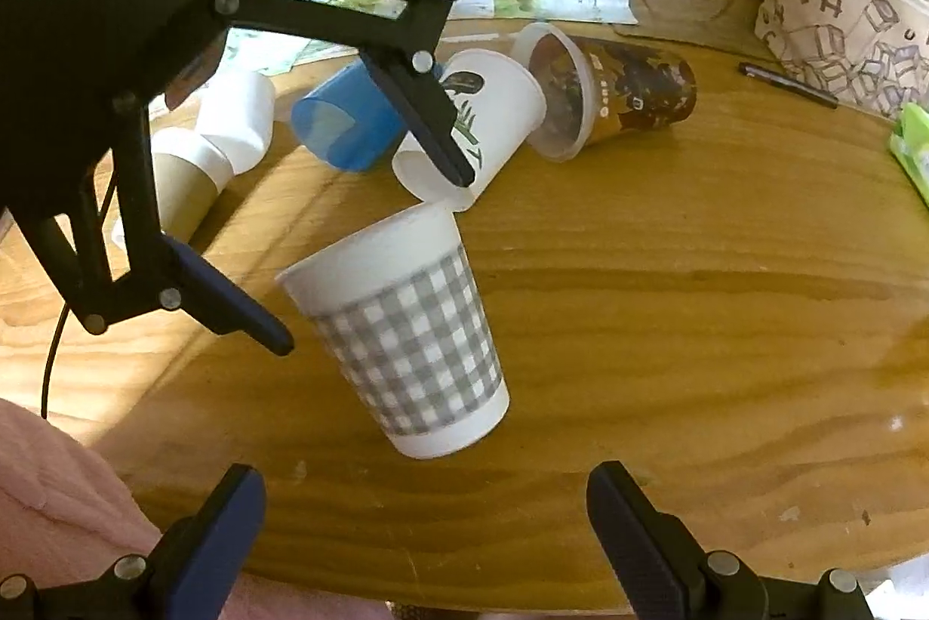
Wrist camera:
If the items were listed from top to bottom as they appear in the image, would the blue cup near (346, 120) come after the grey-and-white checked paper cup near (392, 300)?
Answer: no
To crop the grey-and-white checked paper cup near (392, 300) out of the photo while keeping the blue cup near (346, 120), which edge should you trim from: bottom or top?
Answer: bottom
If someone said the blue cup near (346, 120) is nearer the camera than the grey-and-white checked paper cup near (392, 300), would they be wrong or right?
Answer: wrong
